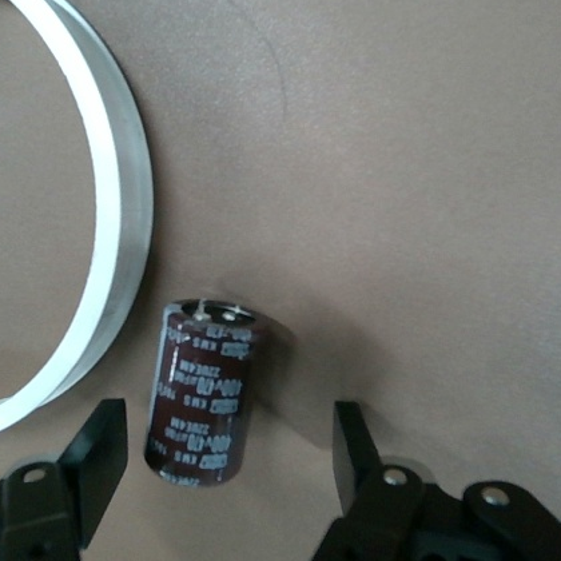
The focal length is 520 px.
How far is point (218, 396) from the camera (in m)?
0.134
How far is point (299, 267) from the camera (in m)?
0.157
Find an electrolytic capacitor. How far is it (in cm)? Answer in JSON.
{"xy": [205, 388], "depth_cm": 13.3}
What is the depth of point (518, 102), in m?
0.140
